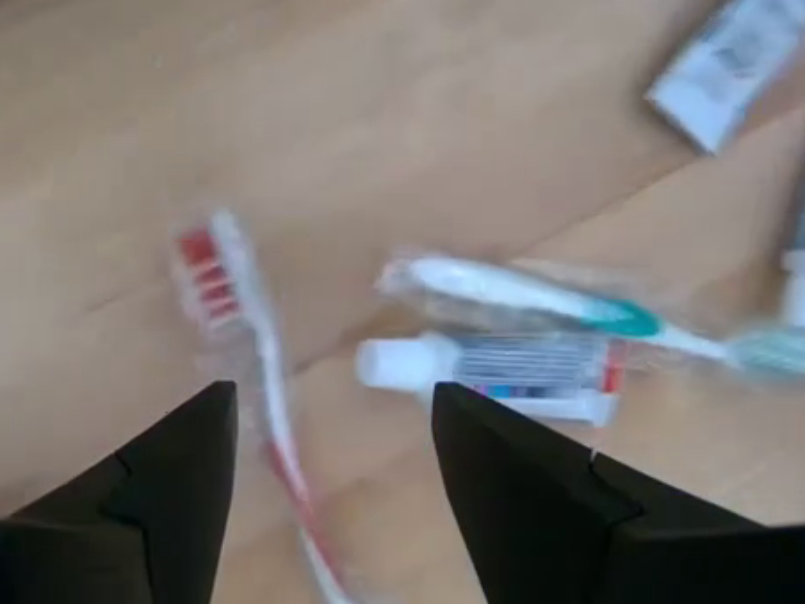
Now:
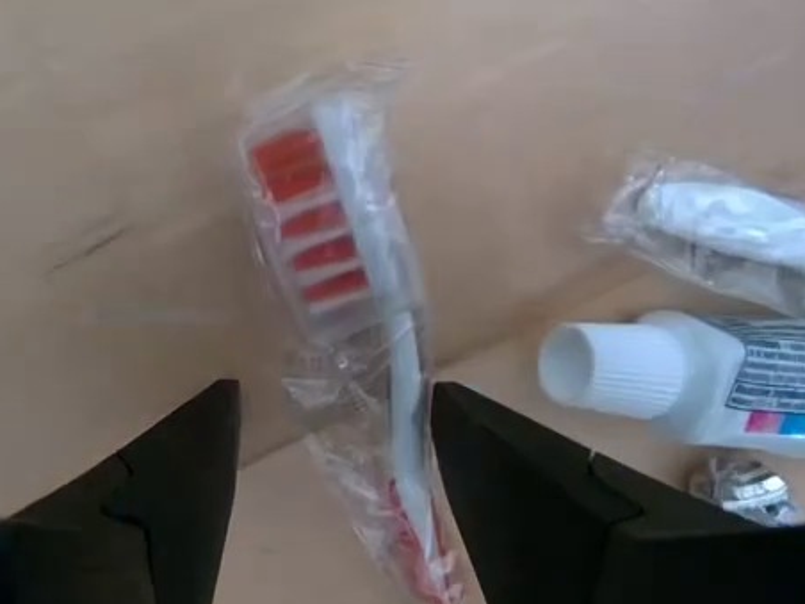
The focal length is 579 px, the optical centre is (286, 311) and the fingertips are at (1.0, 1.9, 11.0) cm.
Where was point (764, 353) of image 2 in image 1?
[475, 352]
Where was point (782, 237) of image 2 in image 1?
[489, 290]
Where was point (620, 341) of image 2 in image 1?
[393, 349]
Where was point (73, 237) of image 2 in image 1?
[87, 298]
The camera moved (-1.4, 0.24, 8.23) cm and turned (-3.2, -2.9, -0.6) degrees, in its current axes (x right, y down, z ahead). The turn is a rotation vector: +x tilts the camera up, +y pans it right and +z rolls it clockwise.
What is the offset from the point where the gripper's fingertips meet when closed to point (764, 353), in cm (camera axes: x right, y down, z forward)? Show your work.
Same point in image 1: (475, 352)
Lens distortion: small
Without the rotation = (475, 352) rotated by (3.2, 2.9, 0.6) degrees = (507, 322)
Parallax in x = 507 - 764 = -257 px
Pixels from centre = 507 - 286 = 221 px
Depth = (focal length · move right - pixels from centre · move ahead) / parallax = (579 · (-1.4) - 221 · 8.23) / (-257) = (-810.6 - 1818.83) / (-257) = -2629.43 / (-257) = 10.2 cm
Right of the camera ≈ 8.6 cm
Down from the camera ≈ 0.8 cm
Offset = (right, down, depth) - fingertips = (8.6, 0.8, 10.2) - (1.0, 1.9, 11.0) = (7.6, -1.1, -0.8) cm
Is that point where the fingertips would close? no
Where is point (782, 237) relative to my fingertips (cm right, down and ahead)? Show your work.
Same point in image 1: (489, 290)
Lens distortion: small
Without the rotation = (489, 290) rotated by (3.2, 2.9, 0.6) degrees = (524, 259)
Parallax in x = 524 - 782 = -258 px
Pixels from centre = 524 - 286 = 238 px
Depth = (focal length · move right - pixels from centre · move ahead) / parallax = (579 · (-1.4) - 238 · 8.23) / (-258) = (-810.6 - 1958.74) / (-258) = -2769.34 / (-258) = 10.7 cm
Right of the camera = (x - centre x) · depth / focal length = (782 - 286) · 10.7 / 579 = 9.2 cm
Down from the camera = (y - centre y) · depth / focal length = (237 - 311) · 10.7 / 579 = -1.4 cm
Offset = (right, down, depth) - fingertips = (9.2, -1.4, 10.7) - (1.0, 1.9, 11.0) = (8.2, -3.3, -0.3) cm
Is that point where the fingertips would close? no
